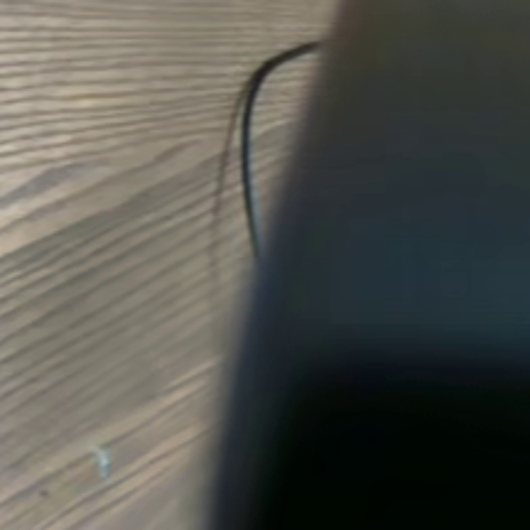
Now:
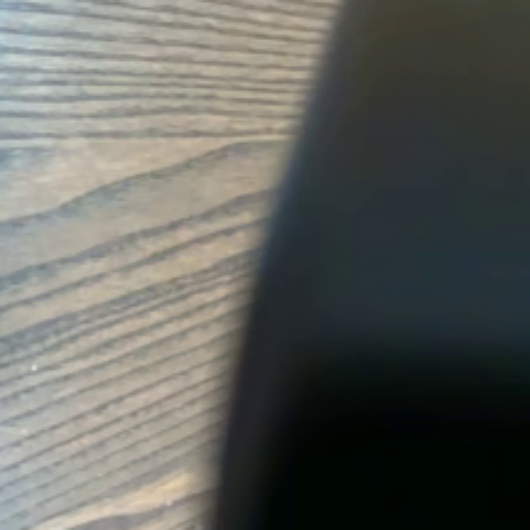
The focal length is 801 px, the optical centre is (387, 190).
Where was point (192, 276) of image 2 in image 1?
out of view
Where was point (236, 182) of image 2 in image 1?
out of view
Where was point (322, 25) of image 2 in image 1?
out of view
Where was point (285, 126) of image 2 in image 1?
out of view
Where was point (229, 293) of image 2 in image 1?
out of view
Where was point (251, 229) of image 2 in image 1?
out of view
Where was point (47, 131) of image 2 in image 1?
out of view
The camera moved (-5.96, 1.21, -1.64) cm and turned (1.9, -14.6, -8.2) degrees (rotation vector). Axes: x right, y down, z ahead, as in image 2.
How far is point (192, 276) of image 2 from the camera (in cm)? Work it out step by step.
In image 1: out of view, so can't triangulate
Depth by eye ≈ 26.1 cm
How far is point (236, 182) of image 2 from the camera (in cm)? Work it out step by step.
In image 1: out of view, so can't triangulate
Depth by eye ≈ 26.5 cm
